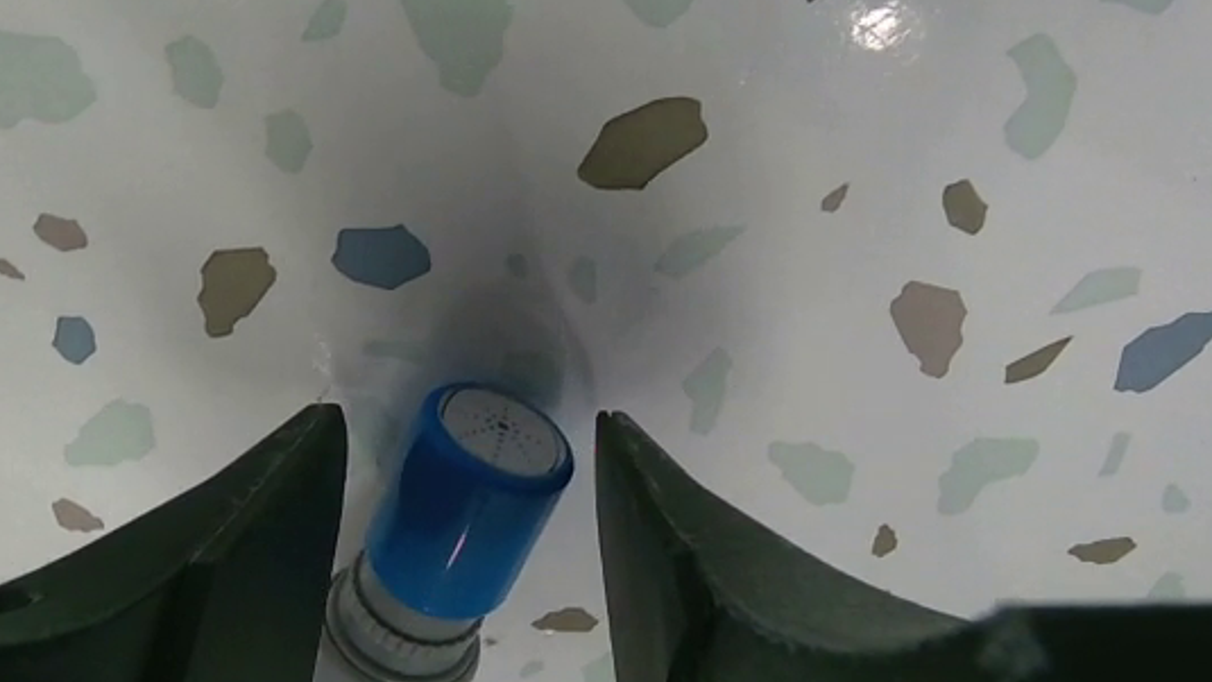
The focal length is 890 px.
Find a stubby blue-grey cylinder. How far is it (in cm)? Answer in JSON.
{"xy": [485, 470], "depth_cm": 12.8}
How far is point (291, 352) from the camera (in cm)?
15.4
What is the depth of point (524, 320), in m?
0.151
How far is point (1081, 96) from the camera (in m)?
0.132
